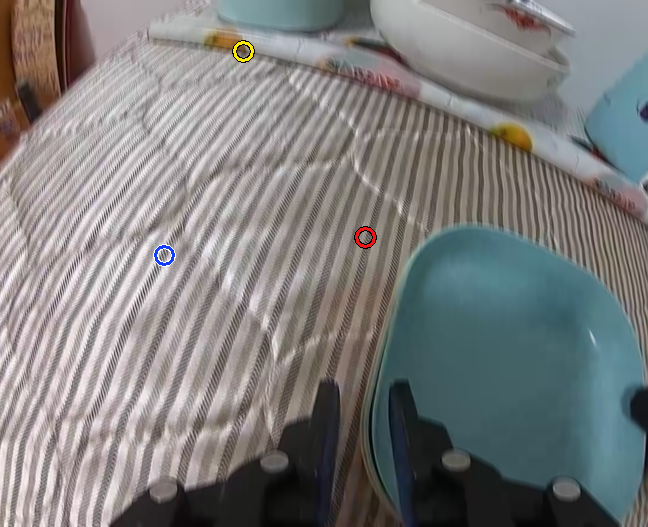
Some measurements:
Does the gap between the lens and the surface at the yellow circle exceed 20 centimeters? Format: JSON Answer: {"estimate": true}
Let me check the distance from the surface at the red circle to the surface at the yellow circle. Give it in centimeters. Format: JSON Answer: {"estimate_cm": 19.9}
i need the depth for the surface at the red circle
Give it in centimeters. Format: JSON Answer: {"estimate_cm": 19.1}
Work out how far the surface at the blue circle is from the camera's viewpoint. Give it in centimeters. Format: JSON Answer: {"estimate_cm": 16.7}
